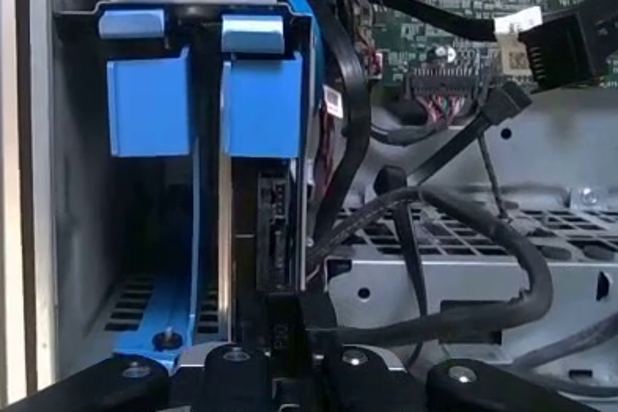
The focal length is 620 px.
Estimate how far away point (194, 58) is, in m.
0.176
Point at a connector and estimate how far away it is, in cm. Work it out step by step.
Pixel: (565, 57)
Opposite edges: (530, 64), (596, 40)
Size in the image = √((596 − 530)² + (64 − 40)²) = 70 px
Physical size ≈ 1.4 cm
Depth = focal length × physical size / size in the image = 620 × 1.4 / 70 = 12.4 cm
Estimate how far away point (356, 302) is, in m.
0.231
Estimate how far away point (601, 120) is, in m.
0.314
